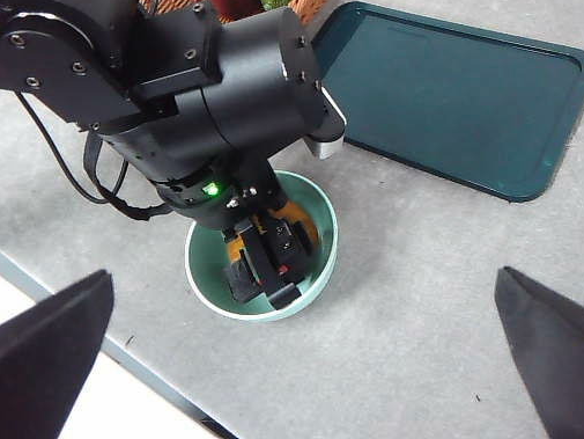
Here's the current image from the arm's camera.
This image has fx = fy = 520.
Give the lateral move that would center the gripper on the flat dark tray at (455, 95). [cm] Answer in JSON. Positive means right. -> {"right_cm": 13.8}
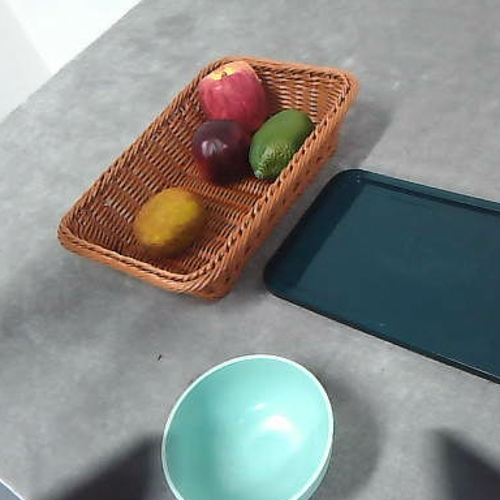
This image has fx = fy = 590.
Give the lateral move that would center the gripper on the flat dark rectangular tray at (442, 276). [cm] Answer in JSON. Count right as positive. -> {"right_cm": 12.1}
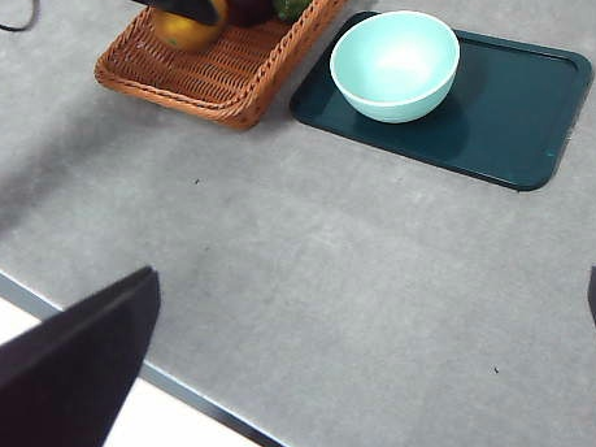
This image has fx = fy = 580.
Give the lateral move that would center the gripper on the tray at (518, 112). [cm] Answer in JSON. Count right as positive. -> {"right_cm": 13.4}
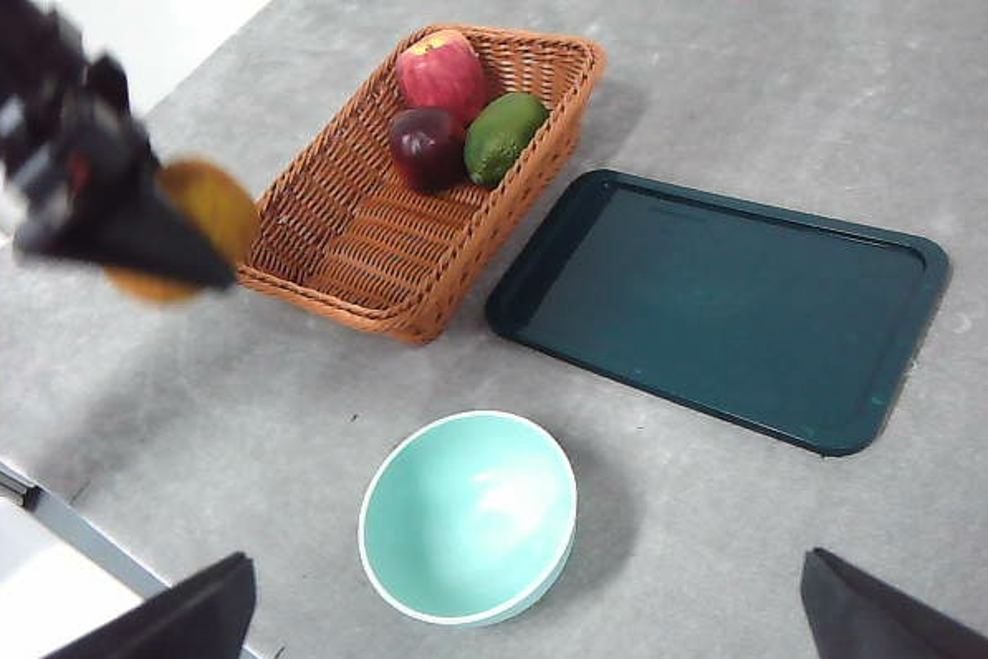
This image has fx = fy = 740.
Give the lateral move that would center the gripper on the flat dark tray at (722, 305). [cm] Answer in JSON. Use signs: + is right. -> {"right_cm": 12.6}
